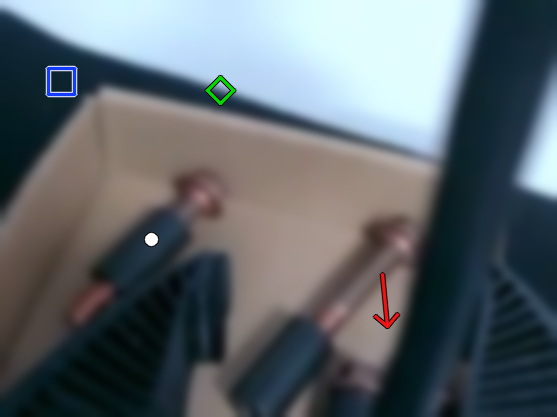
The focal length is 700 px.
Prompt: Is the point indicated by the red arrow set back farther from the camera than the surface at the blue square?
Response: No.

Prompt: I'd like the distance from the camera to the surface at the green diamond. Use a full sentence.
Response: Measured from the camera, the surface at the green diamond is 318 millimetres away.

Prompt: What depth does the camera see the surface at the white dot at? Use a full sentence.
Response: Measured from the camera, the surface at the white dot is 254 millimetres away.

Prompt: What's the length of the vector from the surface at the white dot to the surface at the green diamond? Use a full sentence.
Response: The distance of the surface at the white dot from the surface at the green diamond is about 94 millimetres.

